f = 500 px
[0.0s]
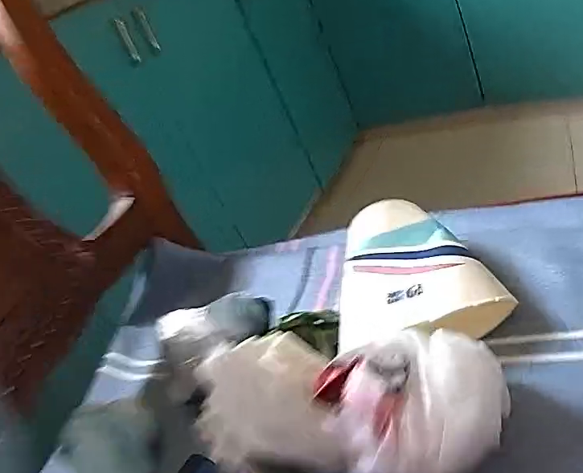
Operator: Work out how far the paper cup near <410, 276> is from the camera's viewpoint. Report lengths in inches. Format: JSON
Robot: {"result_in": 9.8}
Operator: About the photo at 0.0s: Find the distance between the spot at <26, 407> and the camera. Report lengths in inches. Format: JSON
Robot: {"result_in": 11.3}
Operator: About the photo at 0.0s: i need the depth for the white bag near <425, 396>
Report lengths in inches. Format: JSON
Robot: {"result_in": 6.5}
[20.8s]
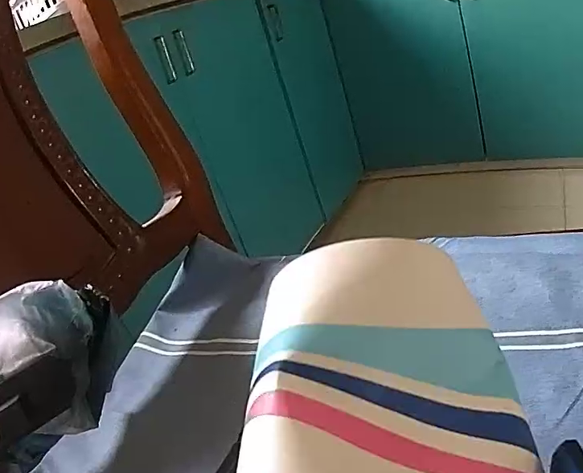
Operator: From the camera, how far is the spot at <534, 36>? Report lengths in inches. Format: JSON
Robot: {"result_in": 49.1}
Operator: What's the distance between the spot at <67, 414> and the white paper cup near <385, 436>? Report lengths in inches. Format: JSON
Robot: {"result_in": 4.5}
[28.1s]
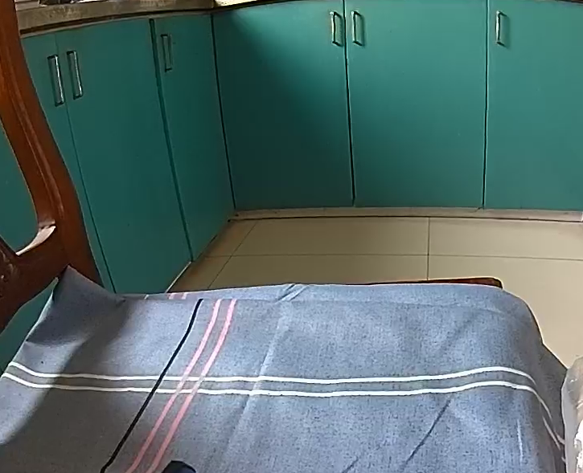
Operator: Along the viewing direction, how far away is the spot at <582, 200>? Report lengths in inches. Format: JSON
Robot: {"result_in": 56.3}
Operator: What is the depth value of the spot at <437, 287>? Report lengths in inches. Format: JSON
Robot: {"result_in": 15.3}
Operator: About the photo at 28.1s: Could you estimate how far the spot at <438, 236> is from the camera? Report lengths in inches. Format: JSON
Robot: {"result_in": 57.8}
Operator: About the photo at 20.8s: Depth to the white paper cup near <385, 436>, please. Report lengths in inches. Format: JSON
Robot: {"result_in": 3.6}
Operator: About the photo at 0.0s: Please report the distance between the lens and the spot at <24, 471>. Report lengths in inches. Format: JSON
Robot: {"result_in": 12.2}
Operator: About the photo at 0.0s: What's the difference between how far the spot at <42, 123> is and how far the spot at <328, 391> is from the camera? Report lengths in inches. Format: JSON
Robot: {"result_in": 19.8}
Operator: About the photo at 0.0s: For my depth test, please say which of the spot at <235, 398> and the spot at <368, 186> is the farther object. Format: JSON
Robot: {"result": "spot at <368, 186>"}
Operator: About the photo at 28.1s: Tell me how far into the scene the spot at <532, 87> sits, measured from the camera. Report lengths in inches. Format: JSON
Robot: {"result_in": 52.5}
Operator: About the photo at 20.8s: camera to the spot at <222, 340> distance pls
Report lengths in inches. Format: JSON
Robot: {"result_in": 16.0}
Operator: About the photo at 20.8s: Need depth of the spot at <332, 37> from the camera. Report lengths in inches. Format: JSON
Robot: {"result_in": 60.0}
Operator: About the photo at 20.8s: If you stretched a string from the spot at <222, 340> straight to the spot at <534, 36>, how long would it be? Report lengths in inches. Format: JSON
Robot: {"result_in": 51.6}
